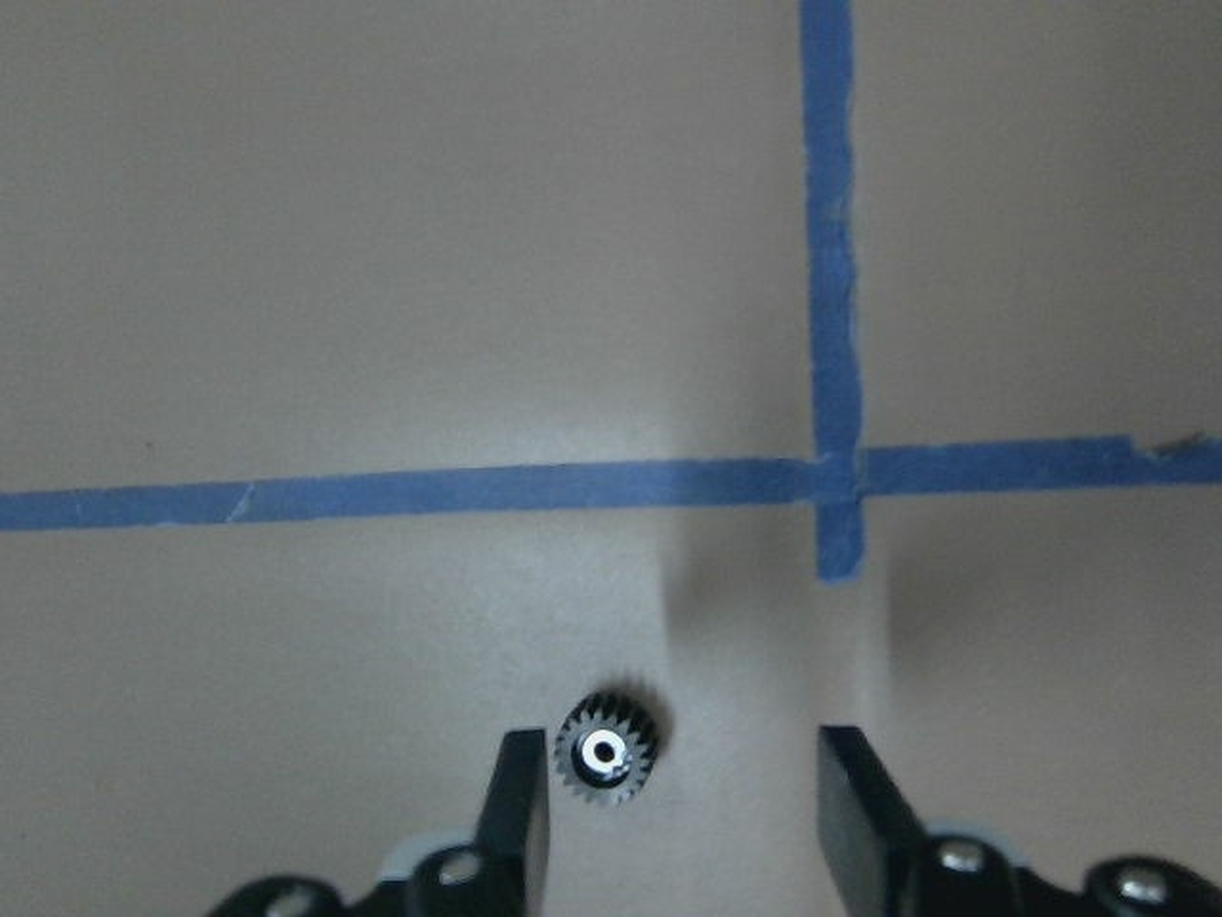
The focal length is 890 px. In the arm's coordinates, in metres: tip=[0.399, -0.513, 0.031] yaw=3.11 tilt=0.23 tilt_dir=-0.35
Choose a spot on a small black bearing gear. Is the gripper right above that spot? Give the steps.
Small black bearing gear: pixel (608, 734)
Where the gripper would land: (704, 712)
Error right in the picture ≈ -0.020 m
Error up in the picture ≈ -0.004 m
Picture right, in the arm's axes = (cos(yaw), sin(yaw)) = (cos(3.11), sin(3.11)) = (-1.000, 0.032)
Picture up, in the arm's axes = (-sin(yaw), cos(yaw)) = (-0.032, -1.000)
Move = error right × picture right + error up × picture up = -0.020 × (-1.000, 0.032) + (-0.004) × (-0.032, -1.000) = (0.020, 0.003) m
New position = tip + move = (0.399, -0.513) + (0.020, 0.003) = (0.419, -0.510) m
Distance to move = √(0.020² + 0.003²) = 0.02022 m
Lined up (within 0.02 m)? 0.02022 ≥ 0.02, so no
